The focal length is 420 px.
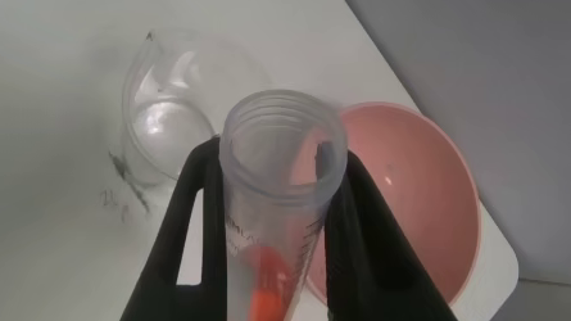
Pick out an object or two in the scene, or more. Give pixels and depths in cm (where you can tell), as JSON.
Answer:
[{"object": "pink bowl", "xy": [420, 227], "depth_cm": 33.6}, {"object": "red tube", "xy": [277, 216], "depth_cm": 10.5}, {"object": "beaker", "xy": [171, 100]}]

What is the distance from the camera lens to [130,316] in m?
0.071

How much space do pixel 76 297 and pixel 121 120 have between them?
4.89 inches

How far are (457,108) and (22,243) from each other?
351 mm

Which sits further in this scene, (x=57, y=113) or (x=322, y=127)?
(x=57, y=113)

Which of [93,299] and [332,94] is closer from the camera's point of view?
[93,299]

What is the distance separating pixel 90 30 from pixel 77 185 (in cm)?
11.3

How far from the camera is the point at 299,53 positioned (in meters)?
0.360

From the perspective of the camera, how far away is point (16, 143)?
25.6 cm

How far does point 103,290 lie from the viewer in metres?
0.263

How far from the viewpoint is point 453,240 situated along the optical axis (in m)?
0.316

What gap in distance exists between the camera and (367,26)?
390mm

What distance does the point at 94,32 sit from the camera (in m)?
0.290

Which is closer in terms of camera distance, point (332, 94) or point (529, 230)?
point (332, 94)

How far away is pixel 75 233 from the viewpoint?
0.262m

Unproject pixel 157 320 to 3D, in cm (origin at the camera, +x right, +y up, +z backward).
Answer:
(-2.3, -2.8, -7.1)

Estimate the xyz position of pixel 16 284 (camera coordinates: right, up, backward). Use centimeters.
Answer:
(-17.0, -7.8, -24.2)
